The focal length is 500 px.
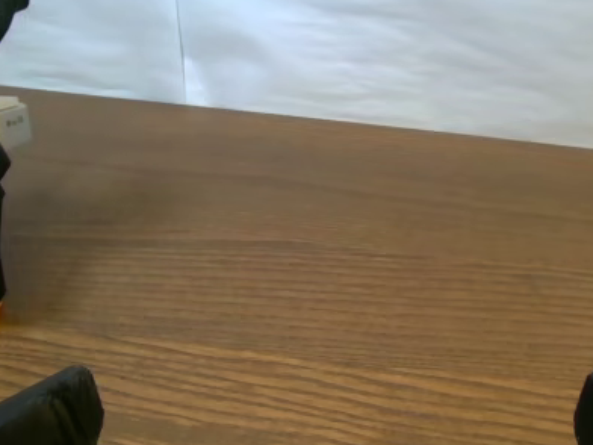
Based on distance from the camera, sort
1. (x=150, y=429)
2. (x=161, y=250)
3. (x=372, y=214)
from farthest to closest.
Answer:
(x=372, y=214) > (x=161, y=250) > (x=150, y=429)

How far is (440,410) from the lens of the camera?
0.279 meters

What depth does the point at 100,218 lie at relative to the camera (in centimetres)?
43.6

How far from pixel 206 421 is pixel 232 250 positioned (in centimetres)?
15.9

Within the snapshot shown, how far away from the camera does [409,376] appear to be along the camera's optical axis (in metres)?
0.300

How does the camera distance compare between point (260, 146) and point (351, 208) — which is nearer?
point (351, 208)

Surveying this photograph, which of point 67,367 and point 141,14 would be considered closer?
point 67,367

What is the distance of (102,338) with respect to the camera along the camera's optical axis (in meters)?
0.322

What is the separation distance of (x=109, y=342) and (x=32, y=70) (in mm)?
483

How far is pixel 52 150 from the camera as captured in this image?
533mm

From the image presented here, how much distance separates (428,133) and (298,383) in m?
0.409

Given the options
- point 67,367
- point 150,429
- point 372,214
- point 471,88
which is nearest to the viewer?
point 150,429

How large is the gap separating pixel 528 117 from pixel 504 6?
0.136 meters

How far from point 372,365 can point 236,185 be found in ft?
0.804

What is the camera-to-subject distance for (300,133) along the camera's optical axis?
23.31 inches

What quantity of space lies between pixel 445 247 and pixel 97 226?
29.5 centimetres

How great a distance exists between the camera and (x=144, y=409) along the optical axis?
278 mm

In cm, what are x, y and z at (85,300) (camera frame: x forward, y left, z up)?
(35.2, 14.5, -5.4)

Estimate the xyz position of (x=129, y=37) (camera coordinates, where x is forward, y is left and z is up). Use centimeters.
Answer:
(61.5, 19.7, 22.0)

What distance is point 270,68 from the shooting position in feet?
2.000

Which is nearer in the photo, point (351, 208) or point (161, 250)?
point (161, 250)

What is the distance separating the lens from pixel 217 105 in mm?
648

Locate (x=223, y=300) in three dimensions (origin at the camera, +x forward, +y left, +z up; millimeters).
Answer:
(356, 51, -56)
